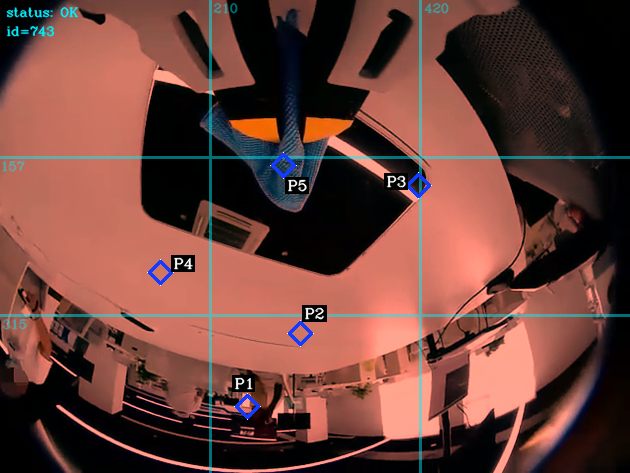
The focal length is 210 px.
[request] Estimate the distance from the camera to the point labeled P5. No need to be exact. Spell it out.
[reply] one hundred fifteen millimetres
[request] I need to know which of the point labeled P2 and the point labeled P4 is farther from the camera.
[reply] the point labeled P2
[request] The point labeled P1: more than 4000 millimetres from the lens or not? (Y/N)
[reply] N
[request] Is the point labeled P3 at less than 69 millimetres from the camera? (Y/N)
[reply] N
